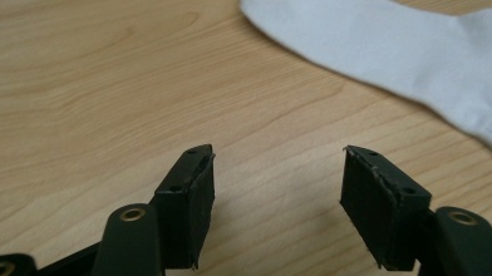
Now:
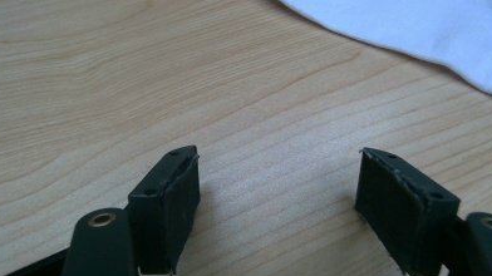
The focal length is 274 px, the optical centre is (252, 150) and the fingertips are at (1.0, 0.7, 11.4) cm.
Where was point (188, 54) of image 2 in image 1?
[169, 88]
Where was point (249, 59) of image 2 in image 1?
[230, 94]
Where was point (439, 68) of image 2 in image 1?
[418, 105]
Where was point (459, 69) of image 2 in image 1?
[438, 108]
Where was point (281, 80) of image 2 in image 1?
[262, 118]
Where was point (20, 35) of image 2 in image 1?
out of view
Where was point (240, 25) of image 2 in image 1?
[222, 56]
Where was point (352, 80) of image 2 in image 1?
[333, 118]
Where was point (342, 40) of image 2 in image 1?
[324, 74]
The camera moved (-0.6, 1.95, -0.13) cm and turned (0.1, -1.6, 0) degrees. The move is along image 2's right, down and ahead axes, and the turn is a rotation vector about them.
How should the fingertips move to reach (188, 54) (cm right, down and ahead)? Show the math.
Match in image 1: (169, 88)
Lens distortion: small
Corrected for the turn = (169, 88) rotated by (-0.1, 1.6, 0) degrees = (177, 89)
Parallax in y = 89 − 54 = 35 px
Pixels from centre = 89 − 150 = -61 px
Depth = (focal length × move down − pixels from centre × move ahead) ÷ parallax = (274 × 1.95 − (-61) × (-0.13)) ÷ 35 = (534.3 − 7.93) ÷ 35 = 526.37 ÷ 35 = 15.0 cm
Right of the camera = (x − centre x) × depth ÷ focal length = (188 − 252) × 15.0 ÷ 274 = -3.5 cm
Down from the camera = (y − centre y) × depth ÷ focal length = (54 − 150) × 15.0 ÷ 274 = -5.3 cm
Offset = (right, down, depth) − fingertips = (-3.5, -5.3, 15.0) − (1.0, 0.7, 11.4) = (-4.5, -6.0, 3.6) cm
Would closing now pinch that exact spot? no
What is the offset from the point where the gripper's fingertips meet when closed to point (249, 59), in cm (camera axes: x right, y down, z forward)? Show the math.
Match in image 1: (230, 94)
Lens distortion: small
Corrected for the turn = (230, 94) rotated by (-0.1, 1.6, 0) degrees = (238, 95)
Parallax in y = 95 − 59 = 36 px
Pixels from centre = 95 − 150 = -55 px
Depth = (focal length × move down − pixels from centre × move ahead) ÷ parallax = (274 × 1.95 − (-55) × (-0.13)) ÷ 36 = (534.3 − 7.15) ÷ 36 = 527.15 ÷ 36 = 14.6 cm
Right of the camera = (x − centre x) × depth ÷ focal length = (249 − 252) × 14.6 ÷ 274 = -0.2 cm
Down from the camera = (y − centre y) × depth ÷ focal length = (59 − 150) × 14.6 ÷ 274 = -4.8 cm
Offset = (right, down, depth) − fingertips = (-0.2, -4.8, 14.6) − (1.0, 0.7, 11.4) = (-1.2, -5.5, 3.2) cm
Would closing now pinch that exact spot? no
